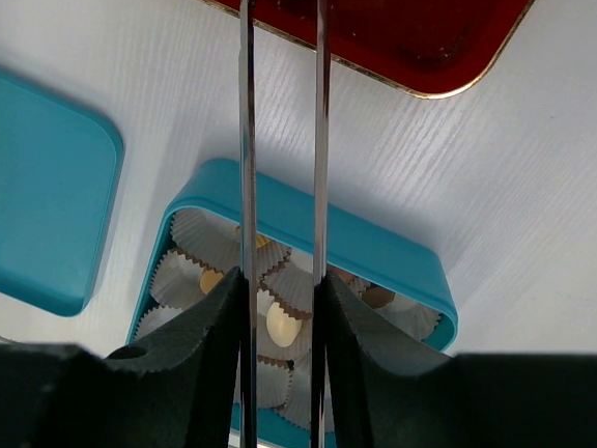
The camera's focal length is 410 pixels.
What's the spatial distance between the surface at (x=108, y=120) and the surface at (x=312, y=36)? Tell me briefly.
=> 0.138 m or so.
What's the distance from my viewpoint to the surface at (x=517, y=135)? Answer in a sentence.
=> The camera is 0.232 m from the surface at (x=517, y=135).
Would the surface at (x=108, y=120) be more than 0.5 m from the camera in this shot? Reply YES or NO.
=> NO
